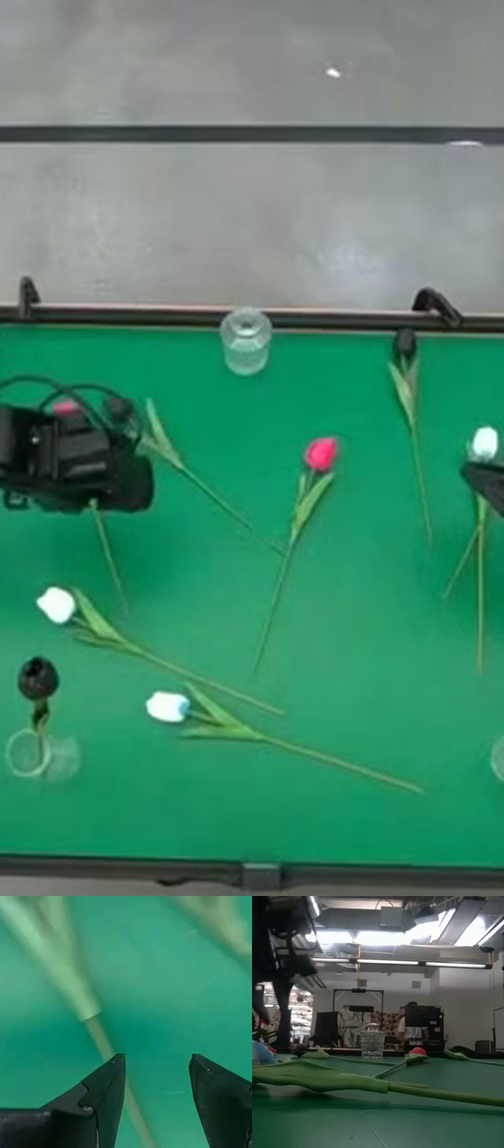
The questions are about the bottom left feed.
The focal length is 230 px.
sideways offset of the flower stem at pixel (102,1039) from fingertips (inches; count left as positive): 1.3
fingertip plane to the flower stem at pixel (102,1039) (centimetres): 6.6
